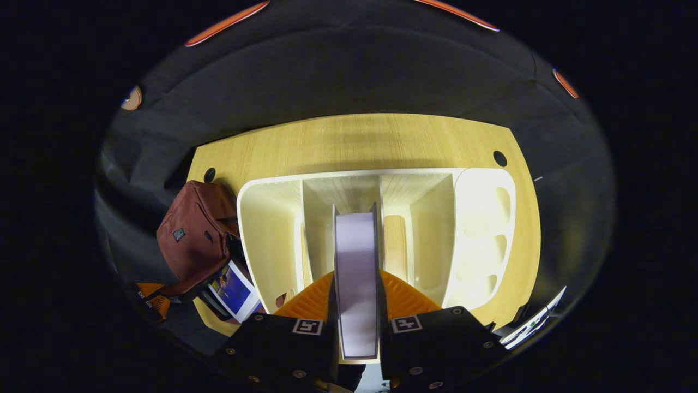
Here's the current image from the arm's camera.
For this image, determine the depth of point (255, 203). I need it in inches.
The camera is 8.3 inches from point (255, 203).
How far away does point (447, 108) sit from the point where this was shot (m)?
0.325 meters.
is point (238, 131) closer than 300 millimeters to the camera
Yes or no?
no
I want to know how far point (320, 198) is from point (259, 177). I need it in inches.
Somewhere around 9.6 inches.
